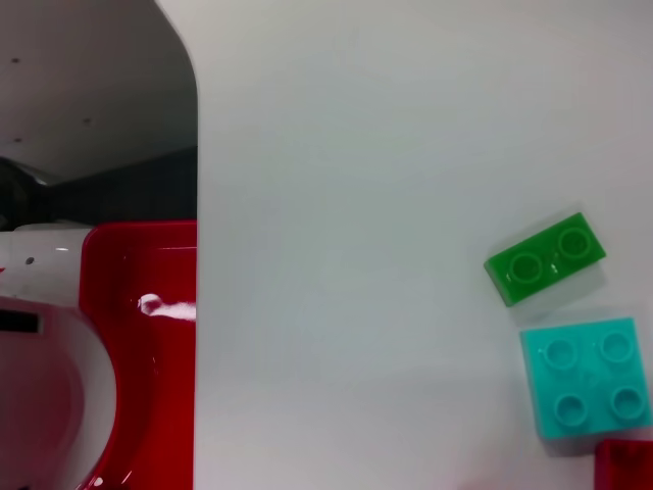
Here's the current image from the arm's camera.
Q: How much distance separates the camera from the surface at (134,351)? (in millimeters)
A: Roughly 676 mm.
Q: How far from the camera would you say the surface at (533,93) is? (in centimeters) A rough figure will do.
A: 20 cm.
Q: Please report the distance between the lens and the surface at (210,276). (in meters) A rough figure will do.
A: 0.21 m.
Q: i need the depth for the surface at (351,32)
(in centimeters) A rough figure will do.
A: About 21 cm.
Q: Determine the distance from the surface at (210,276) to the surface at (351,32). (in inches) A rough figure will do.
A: I get 4 in.
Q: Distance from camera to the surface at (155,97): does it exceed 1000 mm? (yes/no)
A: No.
